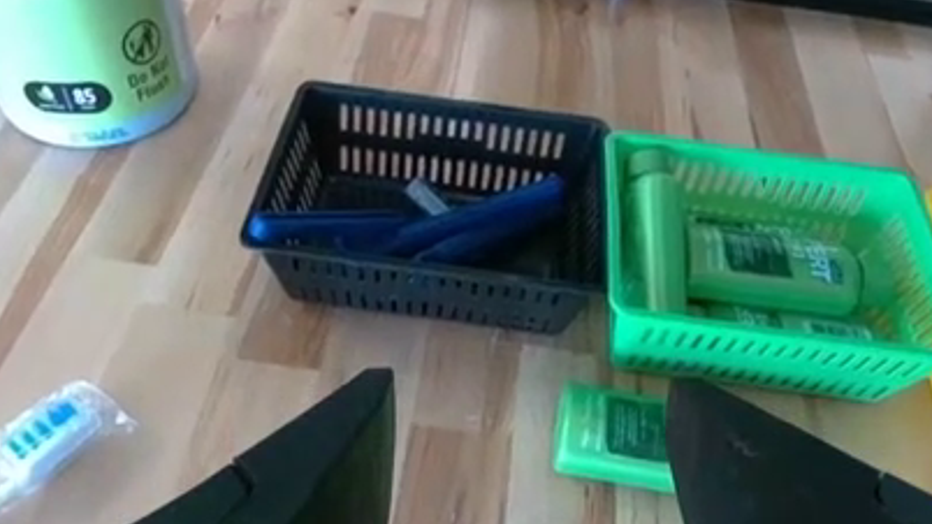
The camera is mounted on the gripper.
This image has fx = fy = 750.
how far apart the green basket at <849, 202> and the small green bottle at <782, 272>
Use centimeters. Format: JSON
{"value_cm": 7.7}

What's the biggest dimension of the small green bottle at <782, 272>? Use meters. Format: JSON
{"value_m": 0.078}

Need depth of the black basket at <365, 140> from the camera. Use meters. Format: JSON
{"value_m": 0.397}

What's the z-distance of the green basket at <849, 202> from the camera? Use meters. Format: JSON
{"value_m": 0.381}

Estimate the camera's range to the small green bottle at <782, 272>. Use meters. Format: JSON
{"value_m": 0.339}

